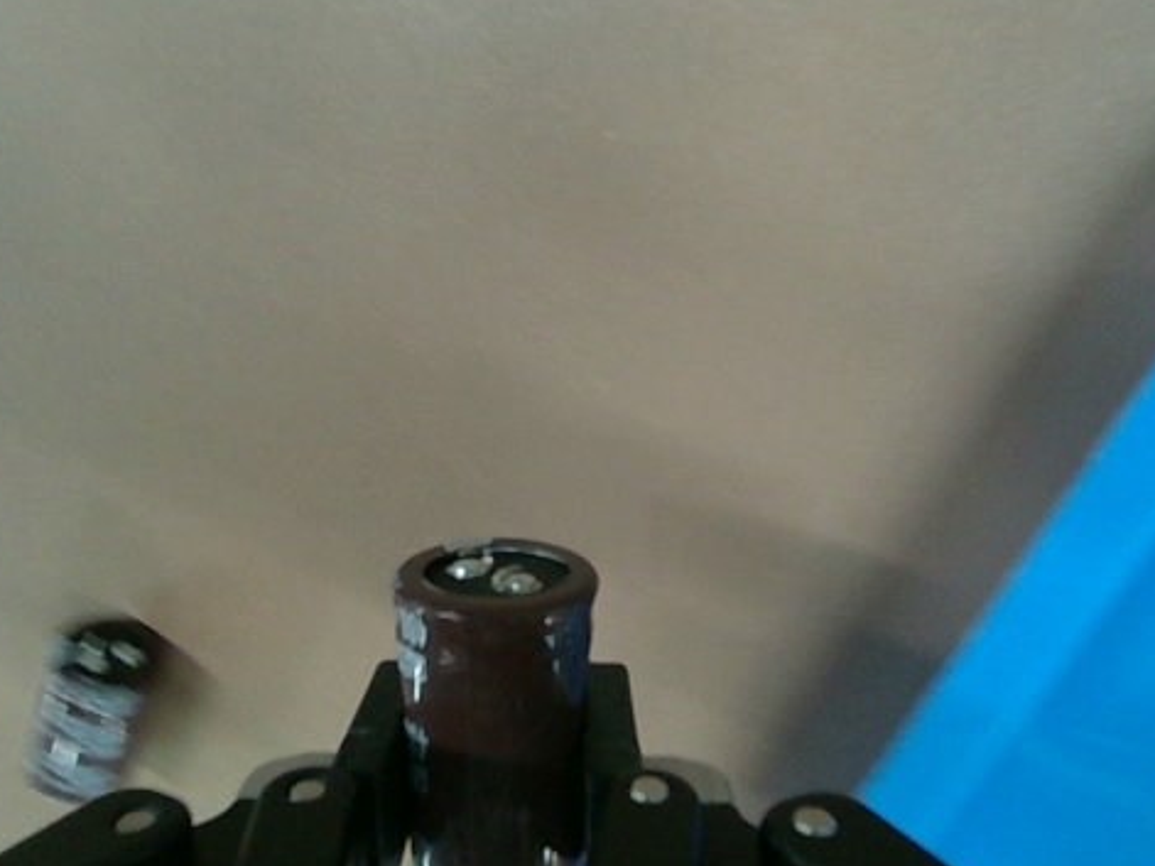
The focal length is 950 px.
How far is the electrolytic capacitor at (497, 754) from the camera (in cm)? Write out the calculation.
Physical size: about 2.4 cm
Opposite edges: (410, 754), (582, 754)
Size in the image = 582 - 410 = 172 px
Depth = focal length * physical size / size in the image = 950 * 2.4 / 172 = 13.3 cm
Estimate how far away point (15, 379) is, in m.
0.265
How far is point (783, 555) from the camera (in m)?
0.205
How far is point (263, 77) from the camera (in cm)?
21.4
